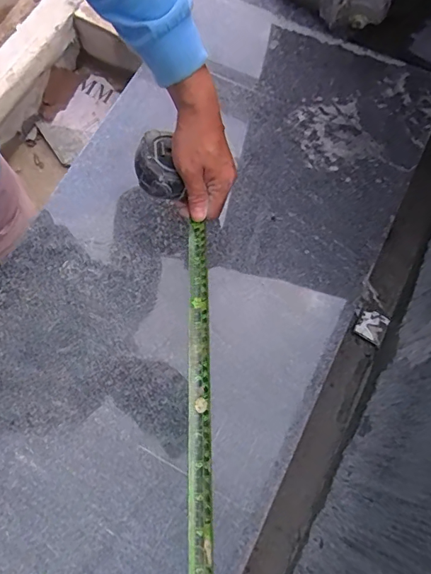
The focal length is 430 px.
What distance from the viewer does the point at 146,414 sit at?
0.502 m

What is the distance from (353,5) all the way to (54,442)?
77.9 cm

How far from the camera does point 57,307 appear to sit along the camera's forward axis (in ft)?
1.751

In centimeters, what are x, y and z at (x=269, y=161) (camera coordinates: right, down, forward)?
(7.3, -17.8, 62.3)

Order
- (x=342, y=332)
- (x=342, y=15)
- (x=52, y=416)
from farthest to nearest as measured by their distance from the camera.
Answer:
1. (x=342, y=15)
2. (x=342, y=332)
3. (x=52, y=416)

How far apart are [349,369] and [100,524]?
35.3 cm

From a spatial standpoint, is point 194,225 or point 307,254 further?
point 307,254

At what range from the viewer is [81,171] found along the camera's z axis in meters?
0.598

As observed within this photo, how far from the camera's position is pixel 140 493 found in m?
0.476

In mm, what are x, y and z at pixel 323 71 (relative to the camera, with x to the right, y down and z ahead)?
(158, -324, 669)

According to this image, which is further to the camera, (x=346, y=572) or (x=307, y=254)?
(x=307, y=254)

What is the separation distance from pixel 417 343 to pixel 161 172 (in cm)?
33.2

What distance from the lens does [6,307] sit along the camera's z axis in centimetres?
52.9

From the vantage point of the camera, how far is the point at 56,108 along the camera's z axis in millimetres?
1540

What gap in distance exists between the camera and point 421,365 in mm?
442

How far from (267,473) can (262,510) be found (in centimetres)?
3.9

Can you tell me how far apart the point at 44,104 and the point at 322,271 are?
1.385m

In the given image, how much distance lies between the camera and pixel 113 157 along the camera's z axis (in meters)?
0.607

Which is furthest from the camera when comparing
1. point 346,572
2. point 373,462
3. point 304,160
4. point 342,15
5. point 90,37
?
point 90,37

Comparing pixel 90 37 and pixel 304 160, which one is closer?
pixel 304 160

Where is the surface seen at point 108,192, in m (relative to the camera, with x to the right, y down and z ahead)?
(-0.152, -0.131, 0.591)

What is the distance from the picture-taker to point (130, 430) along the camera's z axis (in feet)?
1.629

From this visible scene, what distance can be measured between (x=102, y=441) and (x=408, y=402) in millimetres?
328
